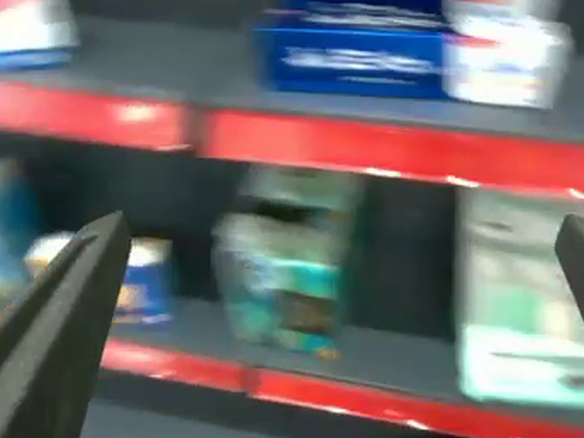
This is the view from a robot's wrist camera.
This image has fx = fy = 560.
- how far away is the spot at pixel column 513, row 258 from the camera in this shot
A. 451 millimeters B. 706 millimeters C. 289 millimeters D. 1103 millimeters
- B.
- What's the 3D distance the spot at pixel column 513, row 258 to the goods located at column 391, row 51?
A. 270 millimeters B. 379 millimeters C. 533 millimeters
- B.
- please estimate depth for the spot at pixel column 267, row 359
A. 514 millimeters B. 734 millimeters C. 1049 millimeters D. 360 millimeters
- B.
- Report the depth value at the spot at pixel column 348, row 87.
A. 710 millimeters B. 474 millimeters
- B.
